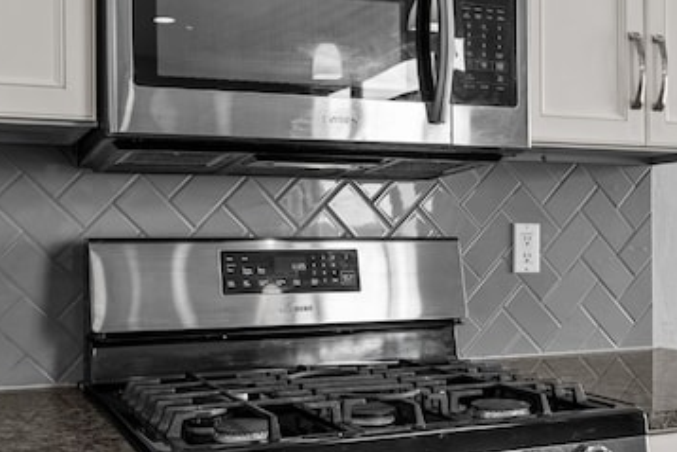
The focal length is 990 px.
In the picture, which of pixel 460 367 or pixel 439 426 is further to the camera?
pixel 460 367

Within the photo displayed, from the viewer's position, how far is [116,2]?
1.65m

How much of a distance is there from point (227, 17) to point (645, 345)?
55.3 inches

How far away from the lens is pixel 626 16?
2.09 metres

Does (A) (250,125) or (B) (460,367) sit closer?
(A) (250,125)

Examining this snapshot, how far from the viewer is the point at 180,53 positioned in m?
1.68

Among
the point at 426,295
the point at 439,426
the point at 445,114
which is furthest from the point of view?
the point at 426,295

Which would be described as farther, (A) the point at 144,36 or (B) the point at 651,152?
(B) the point at 651,152

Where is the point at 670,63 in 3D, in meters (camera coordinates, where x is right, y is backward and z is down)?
(0.71, -2.15, -0.35)

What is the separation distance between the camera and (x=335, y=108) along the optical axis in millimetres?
1773

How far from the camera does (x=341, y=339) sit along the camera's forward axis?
6.84ft

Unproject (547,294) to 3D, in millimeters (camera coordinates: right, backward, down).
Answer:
(501, -2383, 164)

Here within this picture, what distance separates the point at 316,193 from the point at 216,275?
0.31 metres

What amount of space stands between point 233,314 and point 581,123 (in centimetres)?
81

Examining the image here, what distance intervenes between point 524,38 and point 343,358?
746 millimetres

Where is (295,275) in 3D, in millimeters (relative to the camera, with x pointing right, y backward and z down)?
(-88, -2050, 102)

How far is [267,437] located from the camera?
4.58 feet

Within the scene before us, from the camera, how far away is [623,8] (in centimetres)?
210

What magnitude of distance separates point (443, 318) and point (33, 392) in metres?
0.87

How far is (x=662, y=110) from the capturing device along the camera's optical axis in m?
2.13

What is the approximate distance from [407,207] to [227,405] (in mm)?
832

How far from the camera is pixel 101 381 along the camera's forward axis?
1894 millimetres

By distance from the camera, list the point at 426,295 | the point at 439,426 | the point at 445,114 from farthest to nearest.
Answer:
the point at 426,295 > the point at 445,114 > the point at 439,426
